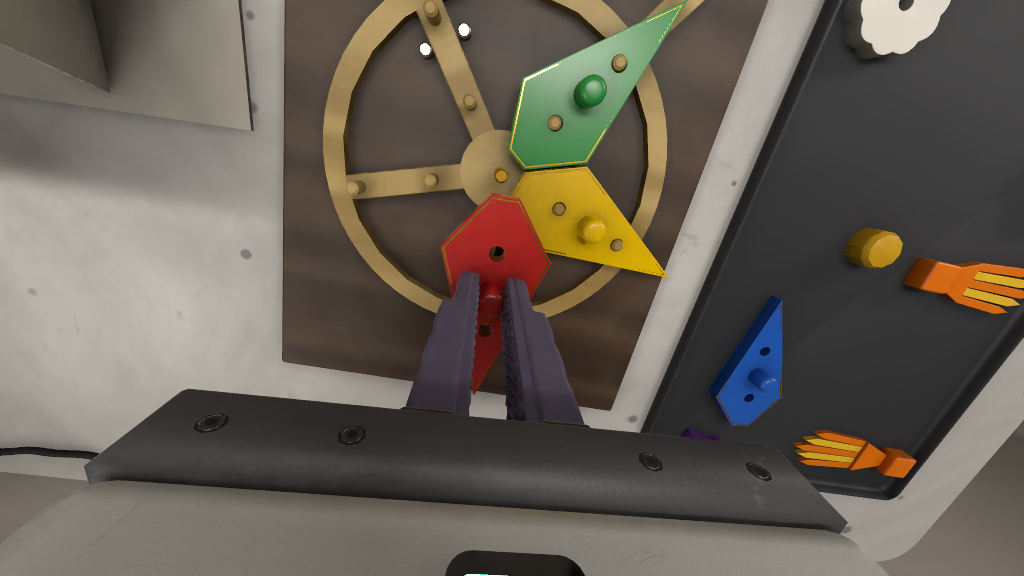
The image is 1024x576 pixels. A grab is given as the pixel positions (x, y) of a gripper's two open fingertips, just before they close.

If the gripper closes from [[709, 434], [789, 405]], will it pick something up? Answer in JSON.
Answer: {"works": false, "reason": "slips"}

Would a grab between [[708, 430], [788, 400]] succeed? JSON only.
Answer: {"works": false, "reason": "slips"}

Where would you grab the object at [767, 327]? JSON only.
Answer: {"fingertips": [[705, 376], [788, 356]]}

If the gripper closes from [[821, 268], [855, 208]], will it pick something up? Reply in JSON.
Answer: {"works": false, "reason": "misses"}

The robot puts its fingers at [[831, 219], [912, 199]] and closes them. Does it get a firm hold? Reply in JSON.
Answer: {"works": false, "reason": "misses"}

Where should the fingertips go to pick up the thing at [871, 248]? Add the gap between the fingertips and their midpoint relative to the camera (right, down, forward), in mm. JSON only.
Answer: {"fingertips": [[849, 275], [884, 215]], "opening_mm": 50, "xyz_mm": [282, -33, 286]}

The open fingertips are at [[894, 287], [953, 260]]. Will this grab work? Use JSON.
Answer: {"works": true}

